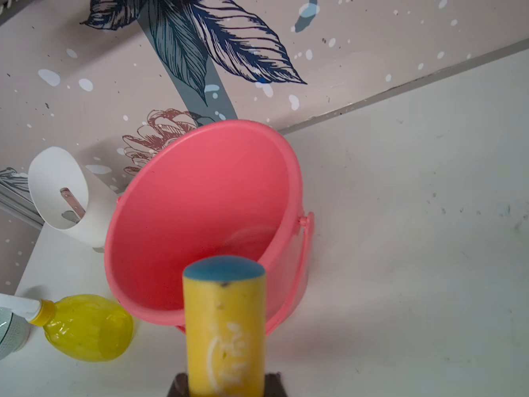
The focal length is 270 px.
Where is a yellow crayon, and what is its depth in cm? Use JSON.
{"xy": [224, 281], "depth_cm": 7.1}
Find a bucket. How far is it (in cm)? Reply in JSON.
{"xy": [214, 200], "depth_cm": 36.7}
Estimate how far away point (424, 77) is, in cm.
46.5
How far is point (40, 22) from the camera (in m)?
0.42
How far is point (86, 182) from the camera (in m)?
0.46
